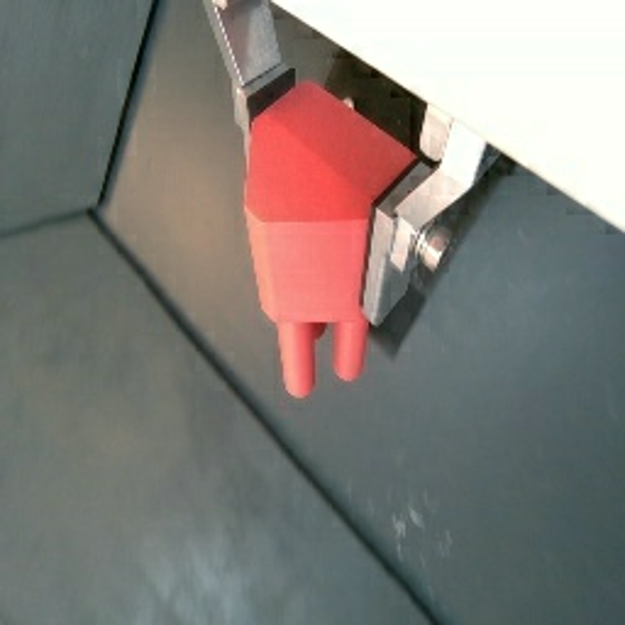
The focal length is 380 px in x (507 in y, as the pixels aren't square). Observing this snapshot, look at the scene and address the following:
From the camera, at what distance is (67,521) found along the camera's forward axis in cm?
29.1

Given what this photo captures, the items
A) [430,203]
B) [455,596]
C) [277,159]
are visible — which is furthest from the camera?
[455,596]

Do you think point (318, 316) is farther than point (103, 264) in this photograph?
No

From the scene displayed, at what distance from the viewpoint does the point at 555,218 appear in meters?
0.222

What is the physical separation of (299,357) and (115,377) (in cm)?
23.4

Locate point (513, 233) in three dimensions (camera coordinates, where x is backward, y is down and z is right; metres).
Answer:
(-0.232, -0.037, 0.128)

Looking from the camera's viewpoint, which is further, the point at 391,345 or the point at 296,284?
the point at 391,345

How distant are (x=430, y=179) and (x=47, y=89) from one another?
34.3cm

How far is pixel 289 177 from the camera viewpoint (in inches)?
4.54

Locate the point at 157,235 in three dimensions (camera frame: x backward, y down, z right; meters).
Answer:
(-0.346, -0.053, -0.135)

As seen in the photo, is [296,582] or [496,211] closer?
[496,211]

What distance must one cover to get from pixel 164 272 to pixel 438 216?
0.303 m

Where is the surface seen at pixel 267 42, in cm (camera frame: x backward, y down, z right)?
(-12.7, -6.8, -1.3)

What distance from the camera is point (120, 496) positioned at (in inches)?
11.76

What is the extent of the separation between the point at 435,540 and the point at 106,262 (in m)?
0.337

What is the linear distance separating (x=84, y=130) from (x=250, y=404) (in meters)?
0.230

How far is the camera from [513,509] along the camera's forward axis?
10.23 inches

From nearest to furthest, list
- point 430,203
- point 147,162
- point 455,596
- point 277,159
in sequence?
1. point 430,203
2. point 277,159
3. point 455,596
4. point 147,162

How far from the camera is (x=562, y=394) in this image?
23.6 centimetres

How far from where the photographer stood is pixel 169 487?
11.95 inches

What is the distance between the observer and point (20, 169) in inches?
13.07

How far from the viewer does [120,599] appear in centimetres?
27.9

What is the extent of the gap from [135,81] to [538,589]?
0.432 metres
